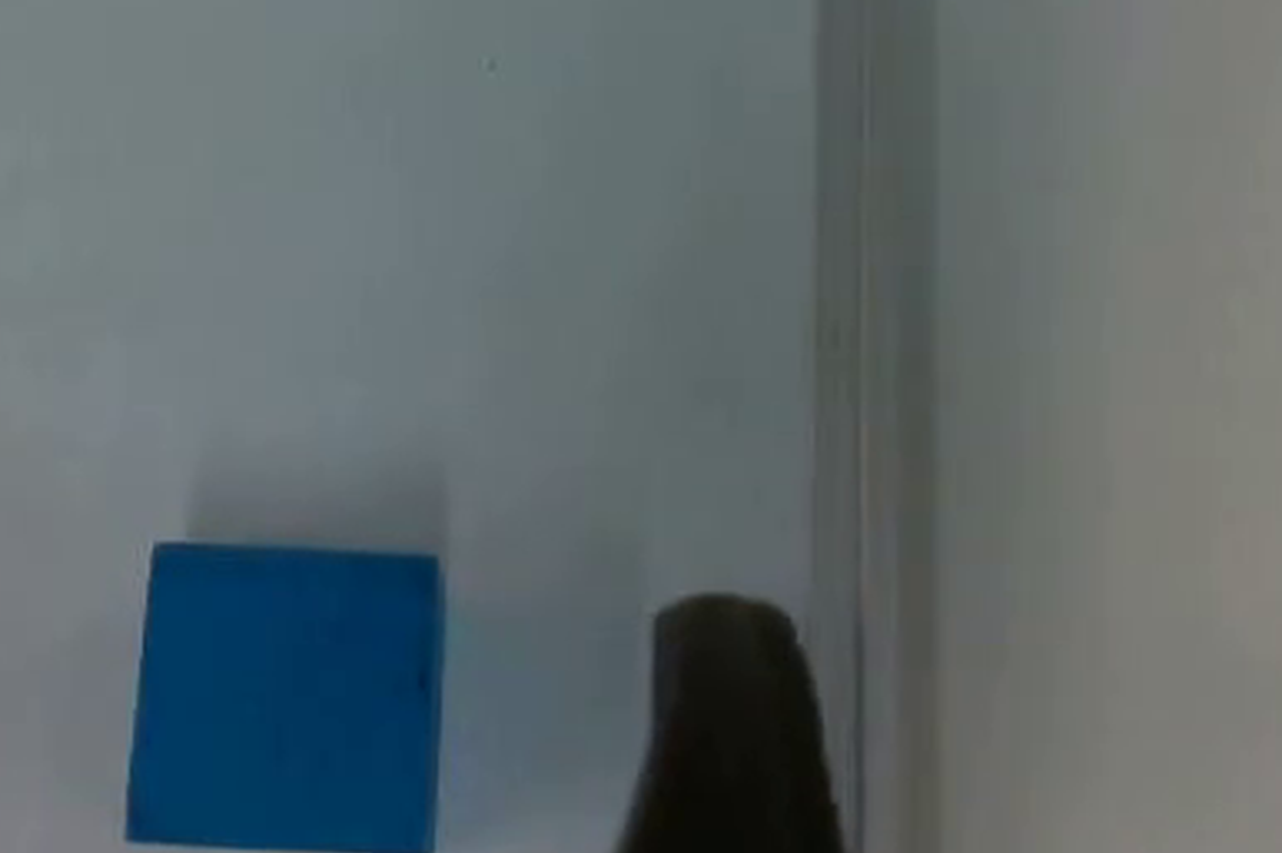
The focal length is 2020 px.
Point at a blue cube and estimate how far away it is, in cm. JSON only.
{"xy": [290, 662], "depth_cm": 34.4}
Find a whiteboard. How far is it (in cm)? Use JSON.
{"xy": [104, 220], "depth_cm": 42.4}
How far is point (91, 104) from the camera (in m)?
0.433
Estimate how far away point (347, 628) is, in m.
0.346
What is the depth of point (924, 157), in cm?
42.7
